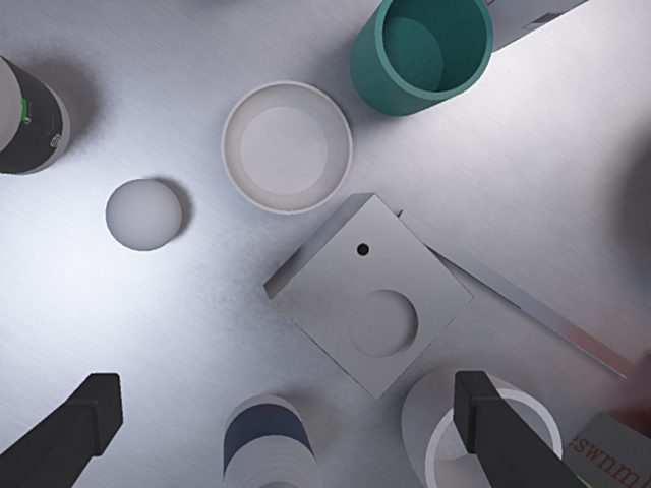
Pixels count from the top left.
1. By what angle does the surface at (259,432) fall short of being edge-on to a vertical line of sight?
Roughly 0 degrees.
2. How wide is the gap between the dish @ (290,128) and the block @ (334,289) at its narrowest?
Roughly 1 cm.
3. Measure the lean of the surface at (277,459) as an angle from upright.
Roughly 29 degrees.
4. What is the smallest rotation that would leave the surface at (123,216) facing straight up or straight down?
Roughly 23 degrees.
